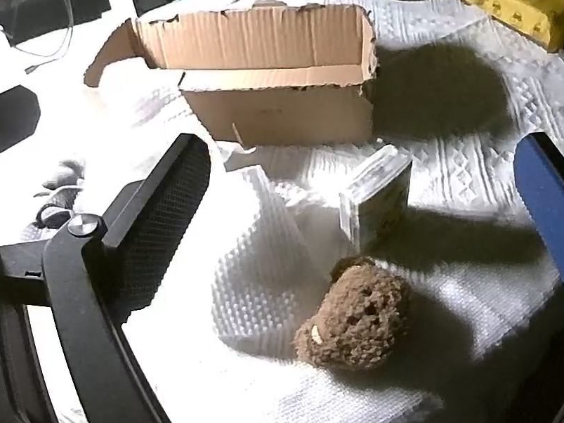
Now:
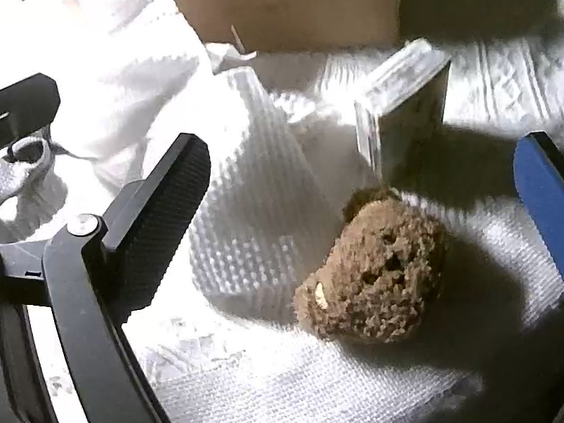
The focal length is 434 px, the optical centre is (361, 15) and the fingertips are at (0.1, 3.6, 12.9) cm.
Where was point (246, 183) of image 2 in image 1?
[257, 253]
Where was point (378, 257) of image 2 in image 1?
[358, 305]
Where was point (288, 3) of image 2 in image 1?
[281, 108]
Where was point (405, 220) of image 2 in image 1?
[378, 279]
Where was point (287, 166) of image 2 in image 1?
[287, 241]
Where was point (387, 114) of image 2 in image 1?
[364, 202]
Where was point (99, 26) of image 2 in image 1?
[122, 120]
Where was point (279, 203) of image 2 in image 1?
[281, 268]
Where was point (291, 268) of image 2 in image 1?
[292, 316]
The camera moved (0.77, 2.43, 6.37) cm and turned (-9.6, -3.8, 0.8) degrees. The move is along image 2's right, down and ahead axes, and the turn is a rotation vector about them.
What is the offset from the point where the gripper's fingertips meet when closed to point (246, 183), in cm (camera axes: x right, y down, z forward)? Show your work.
Same point in image 1: (257, 253)
Lens distortion: too large to triangulate
Estimated depth ≈ 17.3 cm
Right of the camera ≈ -4.9 cm
Down from the camera ≈ 7.3 cm
Offset = (right, down, depth) − fingertips = (-4.9, 7.3, 17.3) − (0.1, 3.6, 12.9) = (-5.0, 3.7, 4.4) cm
Would the fingertips close on that exact spot? no
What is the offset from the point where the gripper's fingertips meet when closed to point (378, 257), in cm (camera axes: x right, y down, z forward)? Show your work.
Same point in image 1: (358, 305)
Lens distortion: too large to triangulate
Estimated depth ≈ 15.3 cm
Right of the camera ≈ 0.7 cm
Down from the camera ≈ 9.6 cm
Offset = (right, down, depth) − fingertips = (0.7, 9.6, 15.3) − (0.1, 3.6, 12.9) = (0.6, 6.0, 2.4) cm
Would the fingertips close on that exact spot? no
